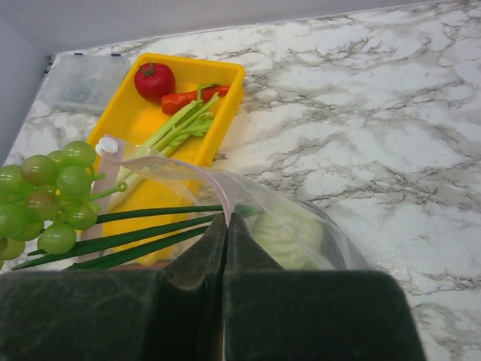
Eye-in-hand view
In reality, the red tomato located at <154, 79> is 0.077 meters wide.
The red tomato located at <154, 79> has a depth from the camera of 0.566 meters.
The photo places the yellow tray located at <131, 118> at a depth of 0.611 meters.
